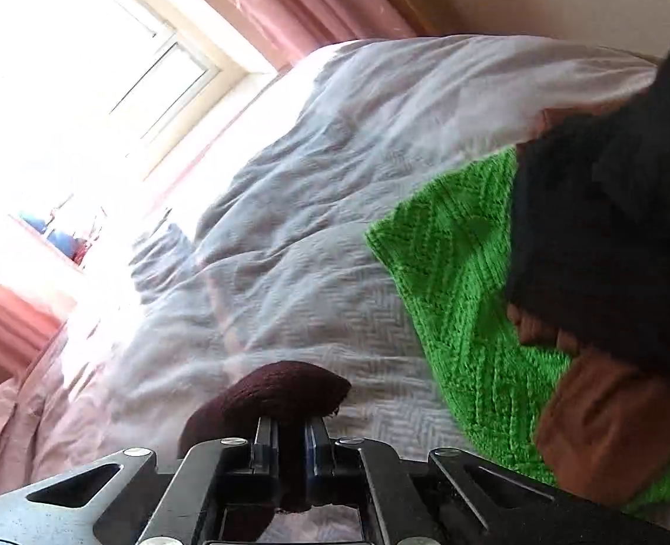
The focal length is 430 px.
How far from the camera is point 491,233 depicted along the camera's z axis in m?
0.29

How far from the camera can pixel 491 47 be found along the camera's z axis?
1.364 ft

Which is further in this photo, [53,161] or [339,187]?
[53,161]

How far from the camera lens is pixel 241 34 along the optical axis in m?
1.40

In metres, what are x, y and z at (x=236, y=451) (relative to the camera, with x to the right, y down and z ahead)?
(-0.021, 0.039, 0.089)

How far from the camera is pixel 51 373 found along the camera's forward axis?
0.94 metres

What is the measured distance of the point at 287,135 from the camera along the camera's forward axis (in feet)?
2.26

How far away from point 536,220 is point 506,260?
4.5cm

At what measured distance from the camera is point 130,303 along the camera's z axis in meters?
0.80

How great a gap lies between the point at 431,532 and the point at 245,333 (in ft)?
1.33

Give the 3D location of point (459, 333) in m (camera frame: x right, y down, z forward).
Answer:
(0.080, 0.038, 0.272)

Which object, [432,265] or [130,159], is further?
[130,159]

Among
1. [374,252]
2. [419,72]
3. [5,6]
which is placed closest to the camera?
[374,252]

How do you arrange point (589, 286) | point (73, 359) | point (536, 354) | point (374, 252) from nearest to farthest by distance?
1. point (589, 286)
2. point (536, 354)
3. point (374, 252)
4. point (73, 359)

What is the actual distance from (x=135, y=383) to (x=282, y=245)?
0.971ft

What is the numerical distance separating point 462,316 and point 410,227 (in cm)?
9.2

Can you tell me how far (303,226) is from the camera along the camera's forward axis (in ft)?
1.68

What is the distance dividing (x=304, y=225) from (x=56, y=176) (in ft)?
6.72

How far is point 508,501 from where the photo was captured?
0.07 m

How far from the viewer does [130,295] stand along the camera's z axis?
0.81m

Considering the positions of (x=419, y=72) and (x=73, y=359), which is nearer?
(x=419, y=72)

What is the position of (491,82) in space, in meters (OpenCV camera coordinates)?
(0.157, -0.189, 0.386)

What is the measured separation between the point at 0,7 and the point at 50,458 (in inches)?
90.29
